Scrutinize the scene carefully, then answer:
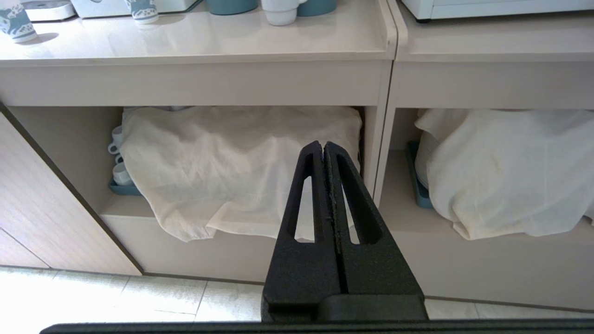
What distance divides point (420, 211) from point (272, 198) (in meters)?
0.419

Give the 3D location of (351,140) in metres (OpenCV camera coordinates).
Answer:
(0.142, -0.069, 0.817)

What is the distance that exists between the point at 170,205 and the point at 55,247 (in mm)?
564

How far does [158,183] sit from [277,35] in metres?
0.578

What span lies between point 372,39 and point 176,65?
13.82 inches

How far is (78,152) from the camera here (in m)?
0.852

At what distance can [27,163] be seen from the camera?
30.24 inches

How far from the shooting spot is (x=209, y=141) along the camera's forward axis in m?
0.827

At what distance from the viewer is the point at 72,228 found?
0.972 metres

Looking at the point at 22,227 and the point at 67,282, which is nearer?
the point at 22,227

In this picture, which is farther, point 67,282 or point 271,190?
point 67,282

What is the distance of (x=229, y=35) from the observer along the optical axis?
1.928 ft

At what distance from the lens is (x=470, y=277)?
925 mm

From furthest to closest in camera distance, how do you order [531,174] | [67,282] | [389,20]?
1. [67,282]
2. [531,174]
3. [389,20]

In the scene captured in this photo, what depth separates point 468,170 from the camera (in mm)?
740

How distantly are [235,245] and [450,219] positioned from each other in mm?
630

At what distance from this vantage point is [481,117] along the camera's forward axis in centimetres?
66.2

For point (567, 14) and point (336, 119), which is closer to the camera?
point (567, 14)

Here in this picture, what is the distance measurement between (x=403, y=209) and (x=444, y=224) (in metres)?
0.110

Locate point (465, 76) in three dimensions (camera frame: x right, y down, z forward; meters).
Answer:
(0.273, -0.146, 0.495)

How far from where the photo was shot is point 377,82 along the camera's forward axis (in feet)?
1.723

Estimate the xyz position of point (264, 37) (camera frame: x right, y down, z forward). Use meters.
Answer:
(-0.065, -0.239, 0.566)

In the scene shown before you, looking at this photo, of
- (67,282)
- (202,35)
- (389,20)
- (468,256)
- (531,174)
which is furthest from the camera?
(67,282)
